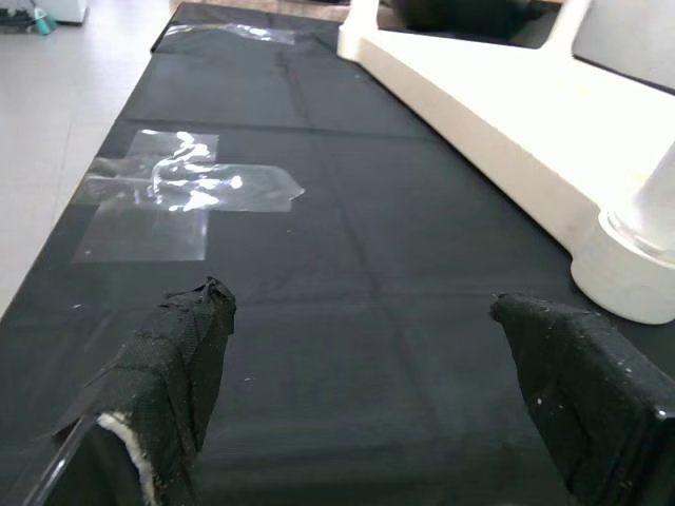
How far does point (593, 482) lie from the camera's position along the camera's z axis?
0.069 meters

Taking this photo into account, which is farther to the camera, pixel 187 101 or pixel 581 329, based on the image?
pixel 187 101

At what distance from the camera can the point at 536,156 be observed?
27.2cm

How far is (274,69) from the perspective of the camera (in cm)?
45.6

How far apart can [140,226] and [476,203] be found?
0.656 feet

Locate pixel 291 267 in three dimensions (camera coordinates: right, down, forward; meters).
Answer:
(-0.026, 0.006, 0.209)

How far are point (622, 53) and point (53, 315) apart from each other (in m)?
1.007

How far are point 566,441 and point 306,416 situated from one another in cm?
9.4

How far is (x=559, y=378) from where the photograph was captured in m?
0.079

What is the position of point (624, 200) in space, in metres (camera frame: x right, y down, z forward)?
(0.142, -0.028, 0.218)

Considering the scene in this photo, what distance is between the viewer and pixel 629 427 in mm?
63

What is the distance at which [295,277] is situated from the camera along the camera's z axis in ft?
0.666

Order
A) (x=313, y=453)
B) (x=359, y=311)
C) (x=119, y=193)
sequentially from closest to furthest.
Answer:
(x=313, y=453), (x=359, y=311), (x=119, y=193)

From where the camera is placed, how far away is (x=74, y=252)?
0.637ft

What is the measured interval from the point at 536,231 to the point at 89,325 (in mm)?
243

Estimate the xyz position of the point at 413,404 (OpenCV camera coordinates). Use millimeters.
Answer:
(26, 55, 159)

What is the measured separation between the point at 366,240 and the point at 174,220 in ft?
0.335

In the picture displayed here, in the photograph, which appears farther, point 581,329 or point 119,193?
point 119,193

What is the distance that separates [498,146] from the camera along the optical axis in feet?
0.999

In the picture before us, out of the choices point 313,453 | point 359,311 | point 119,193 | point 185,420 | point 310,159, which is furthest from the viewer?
point 310,159

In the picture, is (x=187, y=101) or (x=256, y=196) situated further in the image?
(x=187, y=101)

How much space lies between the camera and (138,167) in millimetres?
260
